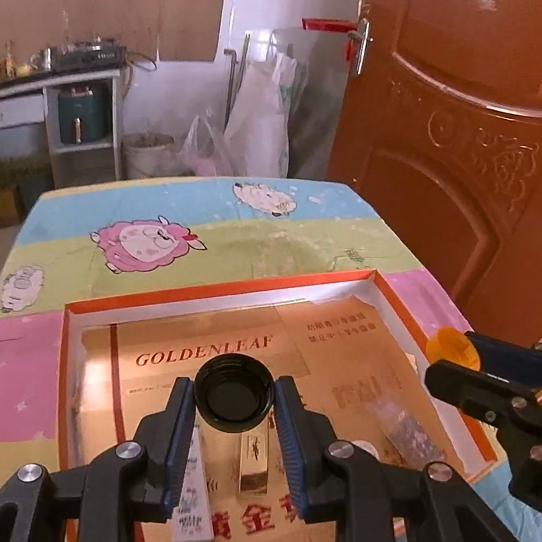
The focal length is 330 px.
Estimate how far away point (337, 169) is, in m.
0.974
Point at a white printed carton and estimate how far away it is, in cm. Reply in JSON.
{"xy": [193, 496], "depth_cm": 17.3}
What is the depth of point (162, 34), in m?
1.368
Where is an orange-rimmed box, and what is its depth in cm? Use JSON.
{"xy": [218, 297], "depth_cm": 29.0}
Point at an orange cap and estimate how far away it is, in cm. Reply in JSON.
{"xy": [448, 345], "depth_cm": 13.5}
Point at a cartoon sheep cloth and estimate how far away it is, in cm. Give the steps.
Position in the image: (153, 242)
Edge pixels: (102, 250), (198, 239)
Apparent size = √((198 - 102)² + (250 - 239)²) = 97 px
Actual size ≈ 11.4 cm
Distance from the camera = focal length · actual size / apparent size = 330 · 11.4 / 97 = 38.8 cm
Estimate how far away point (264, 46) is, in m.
1.556
